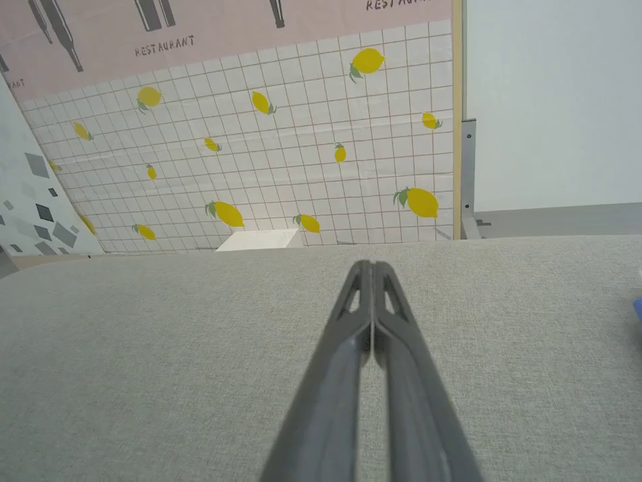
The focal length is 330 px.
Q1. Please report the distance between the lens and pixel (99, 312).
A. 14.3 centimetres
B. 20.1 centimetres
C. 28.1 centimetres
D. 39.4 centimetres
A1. D

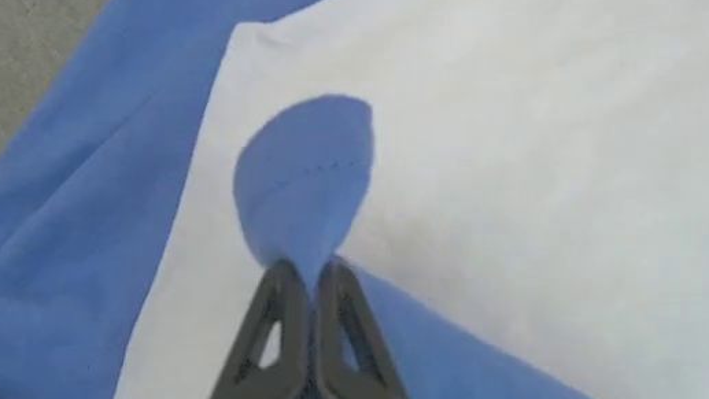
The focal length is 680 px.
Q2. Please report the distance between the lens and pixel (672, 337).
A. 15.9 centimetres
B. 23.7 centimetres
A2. A

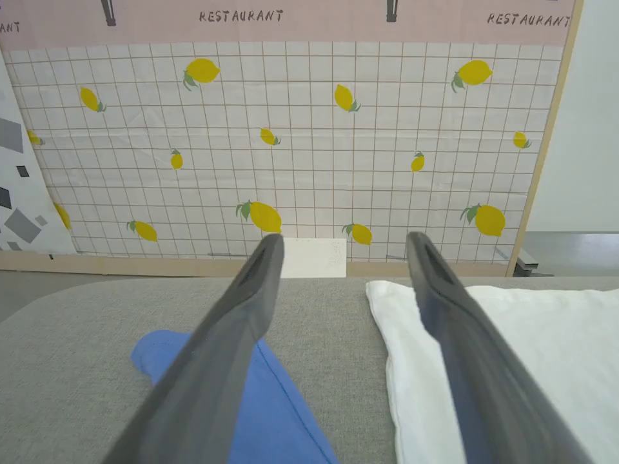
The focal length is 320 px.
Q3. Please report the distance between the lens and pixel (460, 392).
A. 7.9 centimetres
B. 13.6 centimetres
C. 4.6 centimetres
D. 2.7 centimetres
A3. A

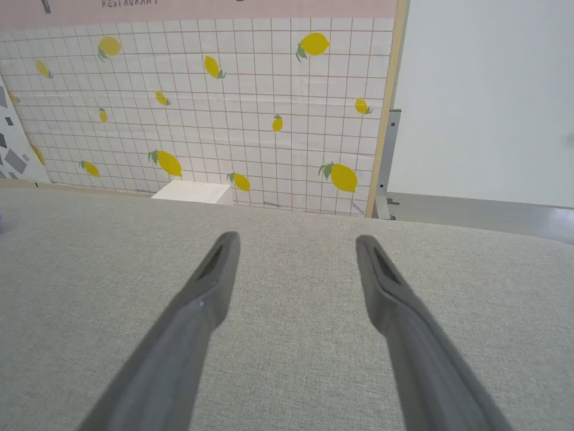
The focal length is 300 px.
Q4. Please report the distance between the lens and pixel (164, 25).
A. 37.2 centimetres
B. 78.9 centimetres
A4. B

